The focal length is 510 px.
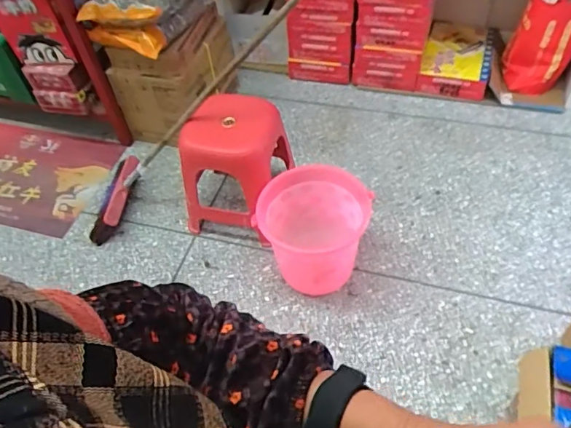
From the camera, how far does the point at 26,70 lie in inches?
72.94

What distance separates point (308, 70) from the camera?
2233 millimetres

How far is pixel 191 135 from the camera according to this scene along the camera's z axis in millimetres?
1561

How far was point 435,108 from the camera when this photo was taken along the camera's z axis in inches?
84.44

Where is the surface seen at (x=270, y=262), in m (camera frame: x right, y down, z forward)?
(-0.050, 0.162, 1.696)

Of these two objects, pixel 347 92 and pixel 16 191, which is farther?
pixel 347 92

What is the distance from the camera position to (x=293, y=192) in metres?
1.563

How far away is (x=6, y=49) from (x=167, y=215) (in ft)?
2.714

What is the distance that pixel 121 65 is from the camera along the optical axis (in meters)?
1.810

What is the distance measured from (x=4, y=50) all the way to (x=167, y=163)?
27.07 inches

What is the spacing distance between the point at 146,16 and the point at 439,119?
1204 mm

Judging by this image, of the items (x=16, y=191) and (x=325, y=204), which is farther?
(x=16, y=191)

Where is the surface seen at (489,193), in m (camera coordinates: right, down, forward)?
(0.726, -0.071, 1.811)

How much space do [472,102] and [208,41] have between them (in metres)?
1.103

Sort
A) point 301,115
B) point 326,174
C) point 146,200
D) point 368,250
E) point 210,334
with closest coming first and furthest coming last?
point 210,334 < point 326,174 < point 368,250 < point 146,200 < point 301,115

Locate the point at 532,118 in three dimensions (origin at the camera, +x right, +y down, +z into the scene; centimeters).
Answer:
(99.0, -38.4, 203.5)

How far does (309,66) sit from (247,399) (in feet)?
6.681

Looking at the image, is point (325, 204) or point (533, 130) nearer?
point (325, 204)

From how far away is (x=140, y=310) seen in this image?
1.108 ft

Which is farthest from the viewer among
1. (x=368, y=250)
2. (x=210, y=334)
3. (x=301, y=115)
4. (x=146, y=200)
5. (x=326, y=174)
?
(x=301, y=115)

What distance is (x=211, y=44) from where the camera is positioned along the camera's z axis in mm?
1904

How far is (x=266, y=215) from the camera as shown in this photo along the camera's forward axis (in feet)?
4.986

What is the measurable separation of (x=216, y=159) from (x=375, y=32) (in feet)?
3.046
